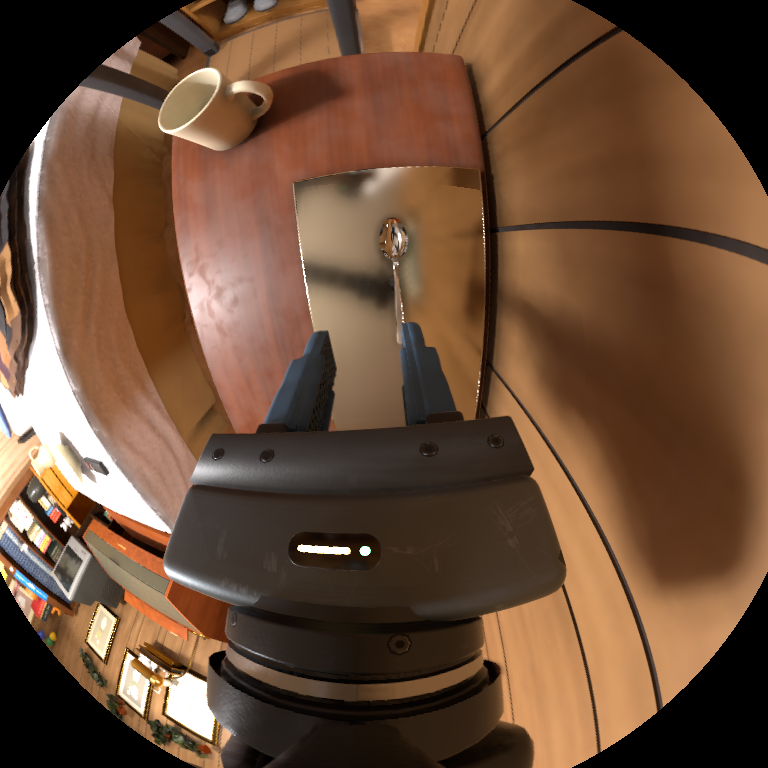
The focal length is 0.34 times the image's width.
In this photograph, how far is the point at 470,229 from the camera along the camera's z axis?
227 millimetres

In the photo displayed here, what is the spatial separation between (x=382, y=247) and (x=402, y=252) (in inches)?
0.81

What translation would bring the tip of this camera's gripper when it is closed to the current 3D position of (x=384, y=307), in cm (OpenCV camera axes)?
(1.1, -6.1, 12.0)

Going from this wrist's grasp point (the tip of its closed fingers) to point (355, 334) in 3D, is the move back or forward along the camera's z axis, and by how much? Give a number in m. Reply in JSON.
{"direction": "forward", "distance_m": 0.135}

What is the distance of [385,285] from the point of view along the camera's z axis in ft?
0.851

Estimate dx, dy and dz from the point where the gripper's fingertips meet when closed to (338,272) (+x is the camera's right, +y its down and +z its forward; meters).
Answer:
(-0.038, -0.096, 0.100)

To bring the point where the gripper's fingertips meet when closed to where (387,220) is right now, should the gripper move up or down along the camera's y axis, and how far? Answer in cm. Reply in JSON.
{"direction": "up", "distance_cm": 13.8}

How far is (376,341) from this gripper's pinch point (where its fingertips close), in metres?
0.141

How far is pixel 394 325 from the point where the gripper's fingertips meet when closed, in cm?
13.8

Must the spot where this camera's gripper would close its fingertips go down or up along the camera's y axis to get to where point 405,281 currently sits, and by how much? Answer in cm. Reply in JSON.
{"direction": "up", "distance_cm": 8.6}

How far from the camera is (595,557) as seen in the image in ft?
0.352

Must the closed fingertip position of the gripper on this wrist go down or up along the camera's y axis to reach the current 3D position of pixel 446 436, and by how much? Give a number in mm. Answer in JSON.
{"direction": "down", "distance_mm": 36}

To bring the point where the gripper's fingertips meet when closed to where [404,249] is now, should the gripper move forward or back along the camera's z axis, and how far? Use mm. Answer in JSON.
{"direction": "forward", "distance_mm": 82}

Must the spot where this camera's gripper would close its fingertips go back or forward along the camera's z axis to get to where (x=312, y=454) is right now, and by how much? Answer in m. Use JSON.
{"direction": "back", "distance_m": 0.088}

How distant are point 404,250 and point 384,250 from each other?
0.020 m

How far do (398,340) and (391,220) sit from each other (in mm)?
132

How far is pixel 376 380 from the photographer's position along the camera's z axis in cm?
31.5

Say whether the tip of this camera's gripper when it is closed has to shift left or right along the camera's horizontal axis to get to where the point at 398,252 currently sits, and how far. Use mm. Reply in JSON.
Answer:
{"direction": "right", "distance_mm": 25}

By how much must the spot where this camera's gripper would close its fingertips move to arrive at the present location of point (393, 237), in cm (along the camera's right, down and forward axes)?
(2.0, -12.6, 8.0)

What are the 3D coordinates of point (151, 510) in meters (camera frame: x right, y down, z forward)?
(-0.757, 0.412, 0.521)
